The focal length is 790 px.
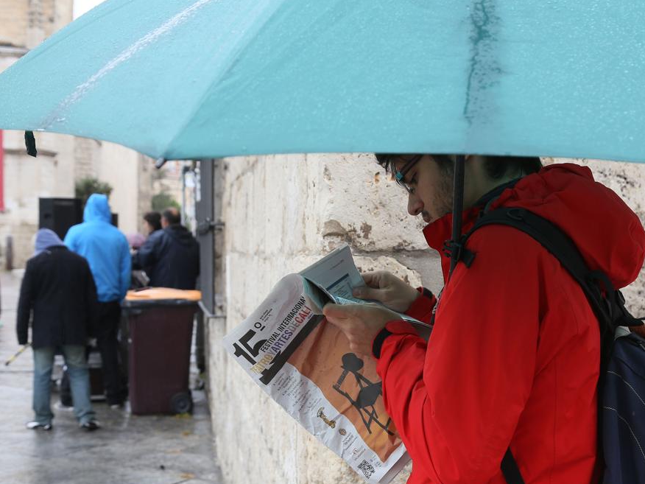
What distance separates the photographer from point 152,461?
5.54 m

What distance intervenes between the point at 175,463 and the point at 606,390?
4.70 metres

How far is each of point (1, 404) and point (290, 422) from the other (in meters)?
5.84

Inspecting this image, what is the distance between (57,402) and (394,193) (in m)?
6.46

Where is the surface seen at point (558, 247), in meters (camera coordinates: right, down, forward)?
(0.36, 0.01, 1.19)

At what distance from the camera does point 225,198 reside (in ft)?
18.3

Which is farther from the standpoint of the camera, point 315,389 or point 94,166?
point 94,166

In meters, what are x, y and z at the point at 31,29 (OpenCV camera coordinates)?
(-12.36, -9.02, 34.23)

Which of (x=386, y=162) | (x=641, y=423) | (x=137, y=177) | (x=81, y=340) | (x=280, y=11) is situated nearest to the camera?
(x=280, y=11)

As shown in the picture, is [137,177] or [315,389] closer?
[315,389]

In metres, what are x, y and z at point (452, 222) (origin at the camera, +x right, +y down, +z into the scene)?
(0.23, -0.03, 1.36)

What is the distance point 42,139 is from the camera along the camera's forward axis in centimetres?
3203

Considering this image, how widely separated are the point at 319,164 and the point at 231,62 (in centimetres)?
108

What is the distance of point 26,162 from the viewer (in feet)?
108

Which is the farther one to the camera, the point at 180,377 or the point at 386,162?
the point at 180,377

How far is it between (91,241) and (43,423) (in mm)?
1779

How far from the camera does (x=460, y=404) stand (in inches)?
44.3

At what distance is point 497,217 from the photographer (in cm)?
121

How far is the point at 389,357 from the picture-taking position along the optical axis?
1.32 m

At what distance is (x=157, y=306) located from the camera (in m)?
6.83

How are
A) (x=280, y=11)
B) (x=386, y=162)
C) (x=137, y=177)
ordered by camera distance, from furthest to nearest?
1. (x=137, y=177)
2. (x=386, y=162)
3. (x=280, y=11)

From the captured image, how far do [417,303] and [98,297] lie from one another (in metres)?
6.08

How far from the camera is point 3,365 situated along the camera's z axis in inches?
371
